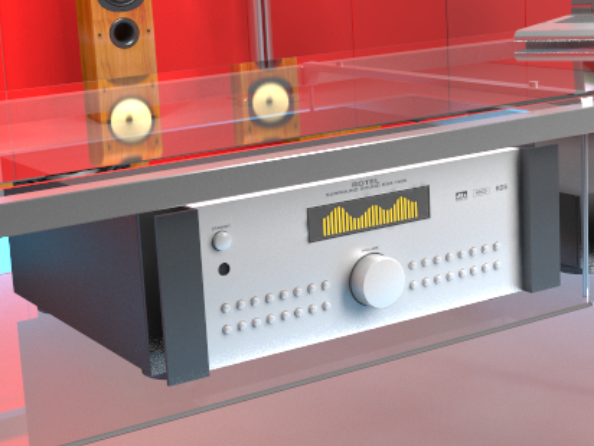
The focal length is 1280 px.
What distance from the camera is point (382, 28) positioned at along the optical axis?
17.6 feet

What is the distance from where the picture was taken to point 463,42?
5.68ft

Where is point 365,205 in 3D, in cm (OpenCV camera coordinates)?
(6, -2, 114)

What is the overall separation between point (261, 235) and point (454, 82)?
1.11ft

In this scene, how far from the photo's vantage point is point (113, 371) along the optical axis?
114 cm

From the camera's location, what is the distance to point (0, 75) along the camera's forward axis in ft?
14.8

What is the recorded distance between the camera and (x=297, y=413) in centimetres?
231

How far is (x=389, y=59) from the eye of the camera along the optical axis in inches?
61.7

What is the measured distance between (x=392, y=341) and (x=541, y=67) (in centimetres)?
41

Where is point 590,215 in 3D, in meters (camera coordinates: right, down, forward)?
(0.30, -0.01, 1.32)

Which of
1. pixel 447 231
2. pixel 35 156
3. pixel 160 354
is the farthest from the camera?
pixel 447 231

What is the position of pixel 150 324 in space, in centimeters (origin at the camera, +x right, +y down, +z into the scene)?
(-12, 8, 106)

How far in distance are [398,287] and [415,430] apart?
1106mm

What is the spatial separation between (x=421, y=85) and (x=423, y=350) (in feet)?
0.97

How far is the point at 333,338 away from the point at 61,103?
0.41 m

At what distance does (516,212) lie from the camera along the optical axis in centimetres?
124

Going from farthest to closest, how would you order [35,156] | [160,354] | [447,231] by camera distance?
[447,231], [160,354], [35,156]

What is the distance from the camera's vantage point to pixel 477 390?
7.79 ft

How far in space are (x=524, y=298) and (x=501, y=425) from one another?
0.97 meters

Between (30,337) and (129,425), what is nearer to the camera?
(129,425)

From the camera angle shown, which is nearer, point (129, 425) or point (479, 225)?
point (129, 425)

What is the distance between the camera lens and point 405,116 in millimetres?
1110
